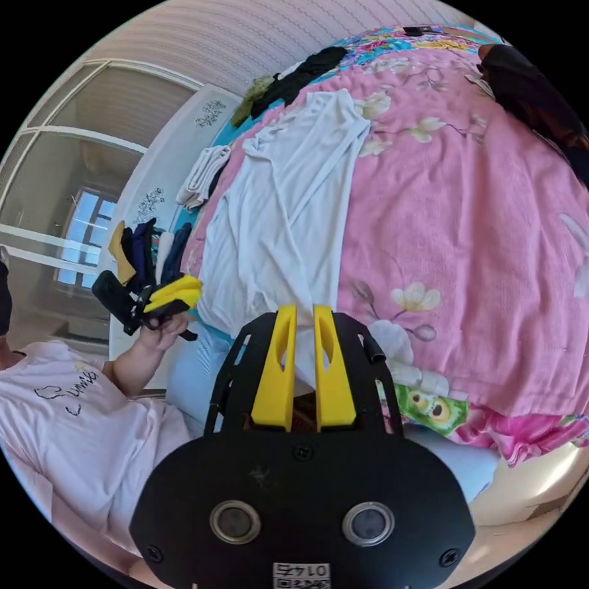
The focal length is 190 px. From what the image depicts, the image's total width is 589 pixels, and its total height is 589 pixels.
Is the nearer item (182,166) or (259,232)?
(259,232)

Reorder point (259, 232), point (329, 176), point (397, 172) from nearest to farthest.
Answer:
point (397, 172)
point (329, 176)
point (259, 232)

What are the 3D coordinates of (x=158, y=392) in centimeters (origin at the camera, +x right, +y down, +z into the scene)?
(-137.8, 95.9, 142.8)

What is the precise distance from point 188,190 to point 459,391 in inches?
41.76

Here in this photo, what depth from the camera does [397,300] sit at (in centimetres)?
17.4

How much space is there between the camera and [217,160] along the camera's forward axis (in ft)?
2.520

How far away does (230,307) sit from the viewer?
16.44 inches

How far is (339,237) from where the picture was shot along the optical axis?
0.231 meters

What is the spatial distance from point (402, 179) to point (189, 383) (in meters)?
0.680

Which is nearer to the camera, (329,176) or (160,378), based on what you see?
(329,176)

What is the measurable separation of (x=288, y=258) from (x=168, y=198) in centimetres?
152.0

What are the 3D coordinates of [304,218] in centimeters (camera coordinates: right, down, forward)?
(1.5, -12.3, 29.0)

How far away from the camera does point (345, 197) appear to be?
23.9cm

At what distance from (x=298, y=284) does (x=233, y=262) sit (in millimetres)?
237

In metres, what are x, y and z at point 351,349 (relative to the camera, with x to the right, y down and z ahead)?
(0.027, 0.026, 0.083)

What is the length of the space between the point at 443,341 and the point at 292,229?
26.9 centimetres

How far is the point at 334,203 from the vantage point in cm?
24.7

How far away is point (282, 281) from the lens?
0.967 ft

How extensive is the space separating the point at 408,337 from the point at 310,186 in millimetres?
277

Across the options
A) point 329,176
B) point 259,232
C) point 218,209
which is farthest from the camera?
point 218,209

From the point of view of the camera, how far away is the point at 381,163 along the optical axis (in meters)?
0.212

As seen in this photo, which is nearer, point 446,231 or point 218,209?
point 446,231

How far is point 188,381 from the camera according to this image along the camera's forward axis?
483 millimetres
